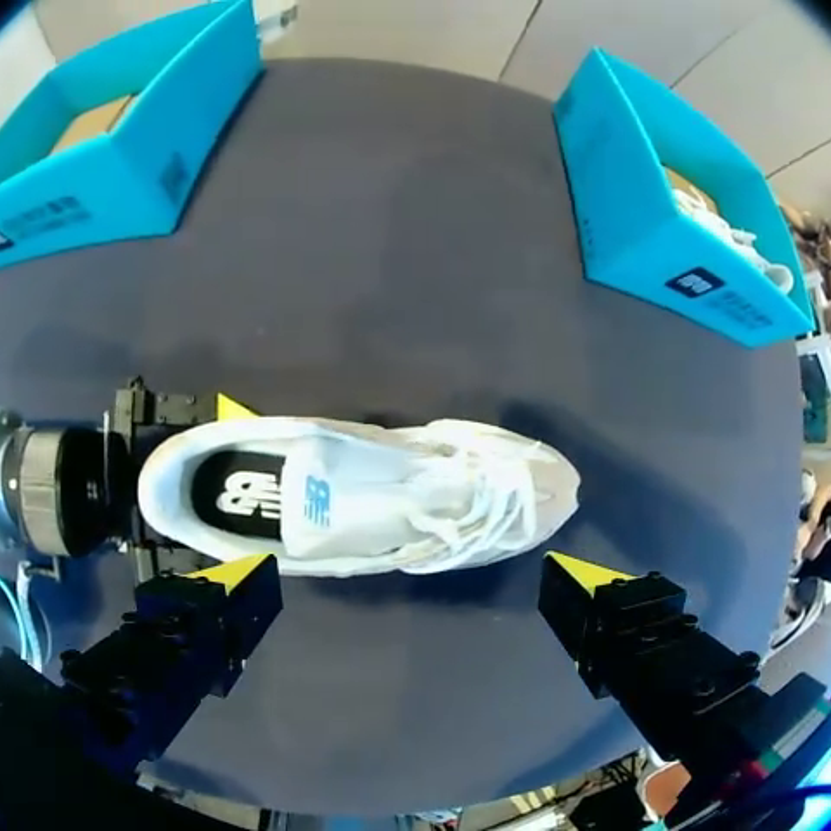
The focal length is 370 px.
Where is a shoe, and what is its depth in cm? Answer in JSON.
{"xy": [340, 497], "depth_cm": 17.8}
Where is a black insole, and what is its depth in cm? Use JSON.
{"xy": [236, 485], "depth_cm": 21.8}
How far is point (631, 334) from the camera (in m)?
0.327
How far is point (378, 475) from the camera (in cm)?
18.2
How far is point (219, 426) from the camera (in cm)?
17.9
